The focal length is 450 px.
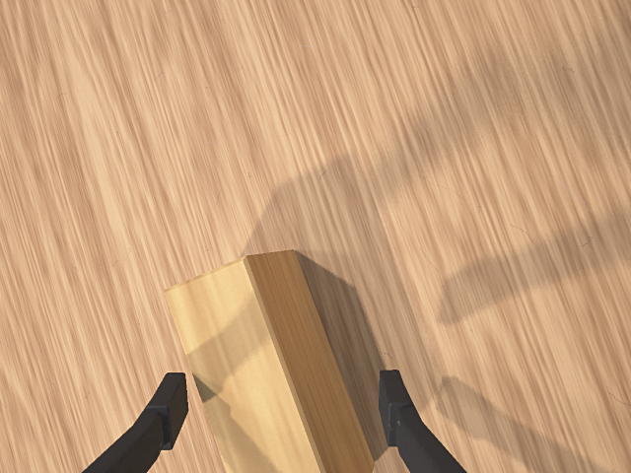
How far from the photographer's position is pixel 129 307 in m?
0.222

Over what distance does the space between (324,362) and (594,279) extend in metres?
0.106

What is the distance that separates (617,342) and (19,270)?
0.278 m

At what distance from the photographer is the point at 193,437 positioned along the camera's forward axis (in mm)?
213

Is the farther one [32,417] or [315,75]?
[32,417]

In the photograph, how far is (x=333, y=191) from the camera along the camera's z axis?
0.635 feet

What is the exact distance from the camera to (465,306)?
180 millimetres

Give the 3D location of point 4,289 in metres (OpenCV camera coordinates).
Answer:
(-0.166, 0.028, 0.243)

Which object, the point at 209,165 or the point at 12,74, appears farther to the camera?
the point at 12,74

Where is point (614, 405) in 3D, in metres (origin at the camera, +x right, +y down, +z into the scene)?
(0.110, 0.062, 0.166)

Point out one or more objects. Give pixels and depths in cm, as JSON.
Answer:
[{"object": "block", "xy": [267, 370], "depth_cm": 14.6}]

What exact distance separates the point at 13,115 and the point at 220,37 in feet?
0.405

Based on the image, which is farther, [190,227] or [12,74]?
[12,74]

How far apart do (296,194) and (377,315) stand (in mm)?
62

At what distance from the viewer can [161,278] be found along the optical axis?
0.711 feet

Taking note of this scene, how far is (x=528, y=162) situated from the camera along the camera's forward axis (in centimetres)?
17.3

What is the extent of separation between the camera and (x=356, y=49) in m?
0.190

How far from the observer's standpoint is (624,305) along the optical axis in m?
0.165
